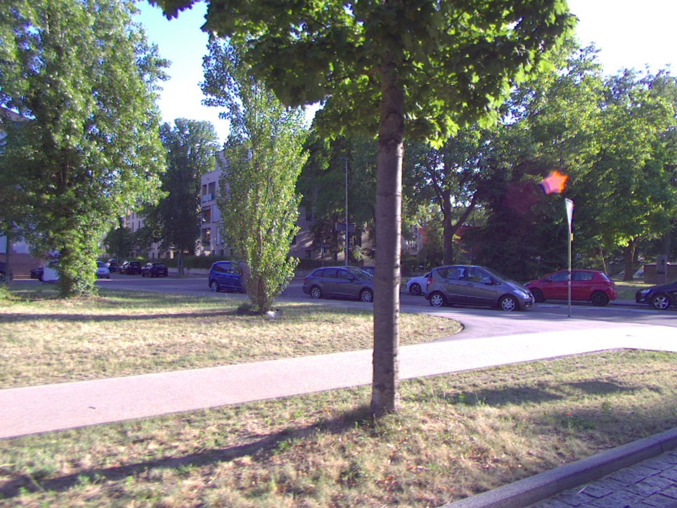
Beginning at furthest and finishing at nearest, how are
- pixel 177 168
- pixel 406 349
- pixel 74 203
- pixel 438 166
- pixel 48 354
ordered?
pixel 177 168 → pixel 438 166 → pixel 74 203 → pixel 406 349 → pixel 48 354

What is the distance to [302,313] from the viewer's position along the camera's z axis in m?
12.2

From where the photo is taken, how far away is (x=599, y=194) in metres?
29.7

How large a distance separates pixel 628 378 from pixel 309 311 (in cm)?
743

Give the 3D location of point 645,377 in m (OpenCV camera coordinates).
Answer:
(4.37, 1.70, 7.25)

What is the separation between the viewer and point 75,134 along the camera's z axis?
43.9ft

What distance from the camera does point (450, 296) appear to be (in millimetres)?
18673

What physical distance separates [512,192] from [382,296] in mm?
27413

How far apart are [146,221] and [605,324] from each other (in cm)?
7143

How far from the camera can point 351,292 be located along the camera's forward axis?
20866 millimetres

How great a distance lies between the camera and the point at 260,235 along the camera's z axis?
12.0 m

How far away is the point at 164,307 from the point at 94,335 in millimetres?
4805

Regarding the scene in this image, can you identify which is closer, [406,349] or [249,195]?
[406,349]

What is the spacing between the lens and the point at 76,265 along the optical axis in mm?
14298

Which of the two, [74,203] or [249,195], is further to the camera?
[74,203]

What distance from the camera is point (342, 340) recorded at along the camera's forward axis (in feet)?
29.9

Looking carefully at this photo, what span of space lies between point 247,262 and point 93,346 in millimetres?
5088

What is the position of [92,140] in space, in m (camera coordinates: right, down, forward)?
(-7.43, -3.29, 14.73)

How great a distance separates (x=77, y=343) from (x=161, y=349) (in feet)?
4.40

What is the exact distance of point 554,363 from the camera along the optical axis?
25.7 ft

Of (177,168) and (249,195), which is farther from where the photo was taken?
(177,168)

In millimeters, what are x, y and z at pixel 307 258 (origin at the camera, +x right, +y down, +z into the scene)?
(-3351, 512, 53389)

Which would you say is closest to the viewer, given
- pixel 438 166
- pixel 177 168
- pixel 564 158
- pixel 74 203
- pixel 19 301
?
pixel 19 301
